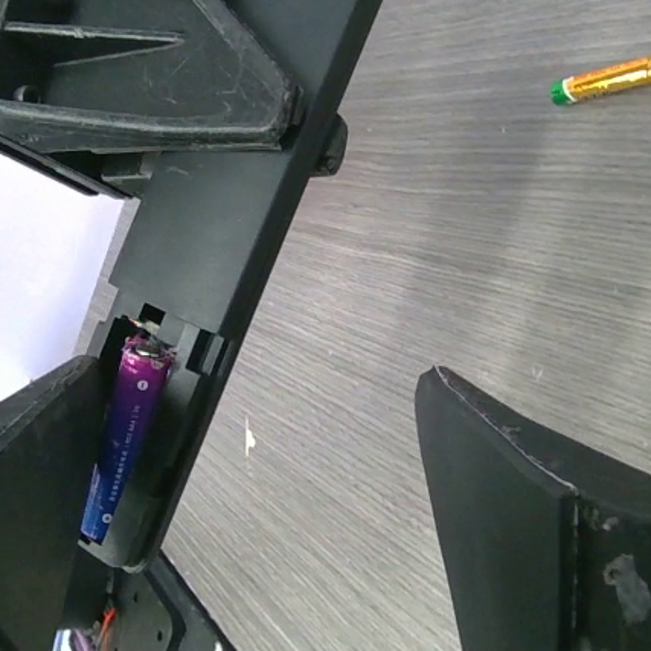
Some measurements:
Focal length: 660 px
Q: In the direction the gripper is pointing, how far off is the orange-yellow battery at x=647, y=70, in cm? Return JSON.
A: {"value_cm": 13.8}
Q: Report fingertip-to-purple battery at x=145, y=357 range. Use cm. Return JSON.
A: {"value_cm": 2.8}
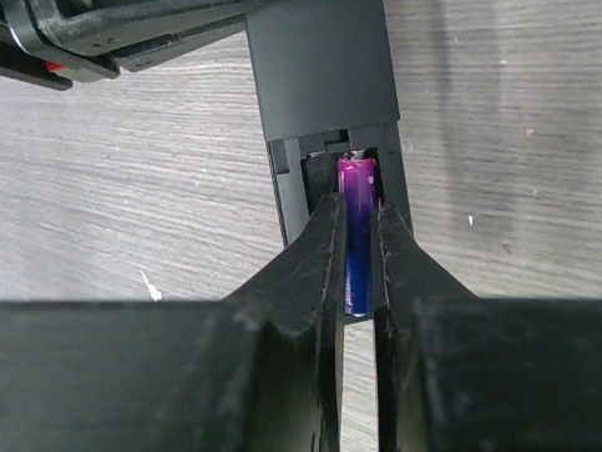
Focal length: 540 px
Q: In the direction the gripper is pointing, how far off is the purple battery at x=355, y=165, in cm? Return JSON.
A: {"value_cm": 0.6}
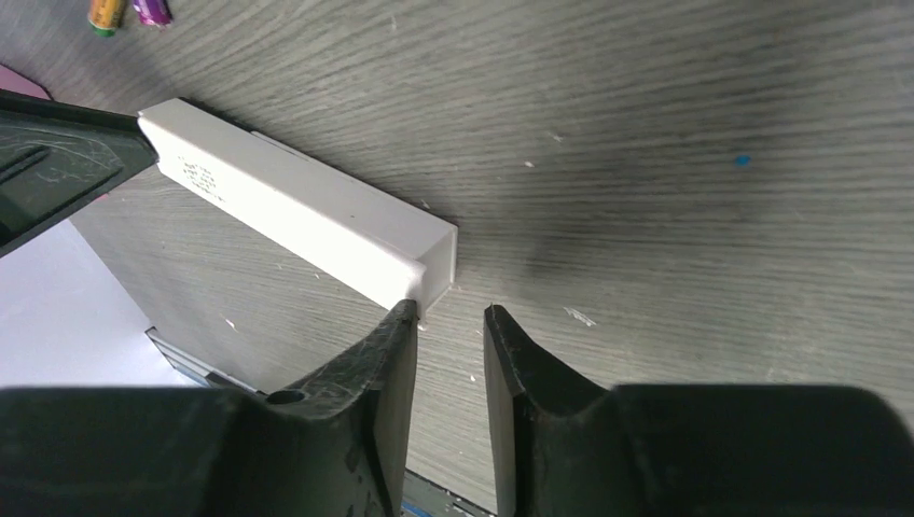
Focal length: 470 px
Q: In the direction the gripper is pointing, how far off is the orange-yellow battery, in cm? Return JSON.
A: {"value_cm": 12.2}
